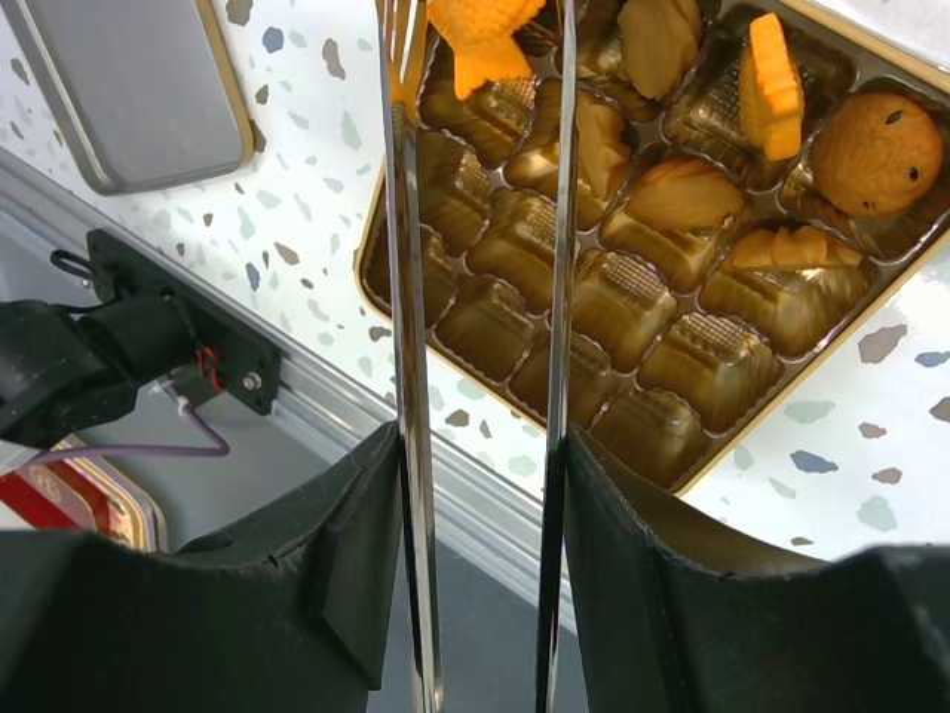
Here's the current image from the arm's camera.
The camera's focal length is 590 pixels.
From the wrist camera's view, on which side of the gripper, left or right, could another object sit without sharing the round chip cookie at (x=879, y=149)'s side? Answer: left
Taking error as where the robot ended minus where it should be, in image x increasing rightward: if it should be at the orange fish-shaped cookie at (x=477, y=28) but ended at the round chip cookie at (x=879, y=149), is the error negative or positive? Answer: positive
